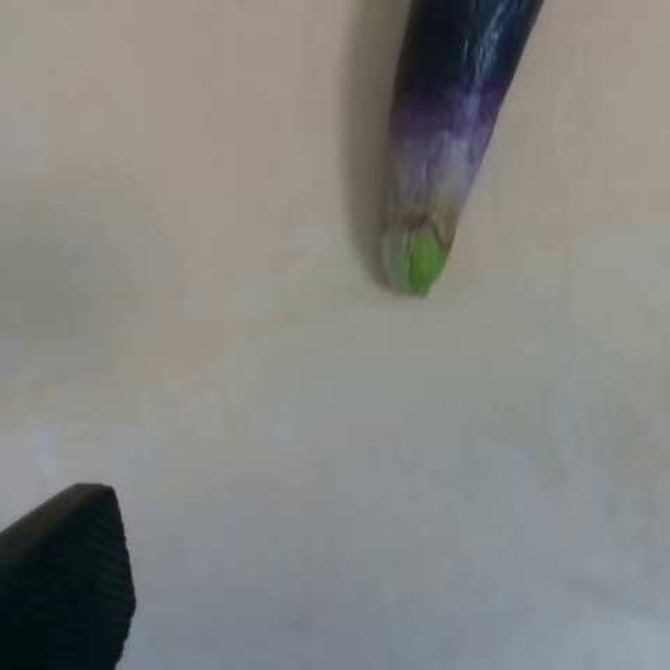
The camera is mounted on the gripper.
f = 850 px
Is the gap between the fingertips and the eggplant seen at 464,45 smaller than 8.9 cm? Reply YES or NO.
NO.

